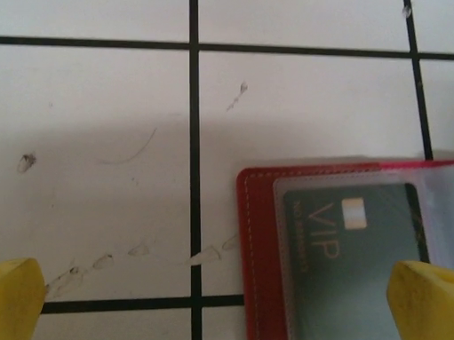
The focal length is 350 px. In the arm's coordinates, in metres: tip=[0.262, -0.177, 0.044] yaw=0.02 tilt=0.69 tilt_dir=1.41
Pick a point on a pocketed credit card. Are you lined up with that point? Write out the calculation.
Pocketed credit card: pixel (349, 233)
Going straight down, the gripper lands at: (200, 263)
Offset right in the picture ≈ 0.055 m
Offset up in the picture ≈ 0.011 m
Picture right, in the arm's axes = (cos(yaw), sin(yaw)) = (cos(0.02), sin(0.02)) = (1.000, 0.020)
Picture up, in the arm's axes = (-sin(yaw), cos(yaw)) = (-0.020, 1.000)
Move = offset right * picture right + offset up * picture up = 0.055 * (1.000, 0.020) + 0.011 * (-0.020, 1.000) = (0.055, 0.012) m
Target = tip + move = (0.262, -0.177) + (0.055, 0.012) = (0.317, -0.165) m
Distance to move = sqrt(0.055^2 + 0.012^2) = 0.056 m
Lined up (within 0.02 m)? 0.056 >= 0.02, so no
